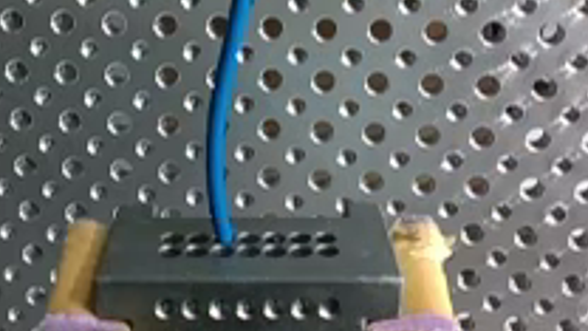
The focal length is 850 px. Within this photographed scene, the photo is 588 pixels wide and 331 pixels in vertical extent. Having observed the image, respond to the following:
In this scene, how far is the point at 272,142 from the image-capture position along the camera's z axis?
0.332 metres

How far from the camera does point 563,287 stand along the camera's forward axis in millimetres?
353

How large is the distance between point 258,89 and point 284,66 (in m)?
0.013

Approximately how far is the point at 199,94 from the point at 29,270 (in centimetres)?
11.0

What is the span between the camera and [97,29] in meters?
0.318

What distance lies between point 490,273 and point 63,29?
0.637ft

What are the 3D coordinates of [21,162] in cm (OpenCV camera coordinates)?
(-11.2, -0.1, 34.3)

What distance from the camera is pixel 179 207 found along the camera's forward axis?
1.133 feet

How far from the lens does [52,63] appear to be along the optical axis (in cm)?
32.4

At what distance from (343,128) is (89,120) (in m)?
0.100

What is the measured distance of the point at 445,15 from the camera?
31.1 centimetres

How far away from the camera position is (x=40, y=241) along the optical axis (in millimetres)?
354

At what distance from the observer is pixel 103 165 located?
1.115 ft

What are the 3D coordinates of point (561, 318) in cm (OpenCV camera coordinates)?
(10.7, 6.1, 35.5)
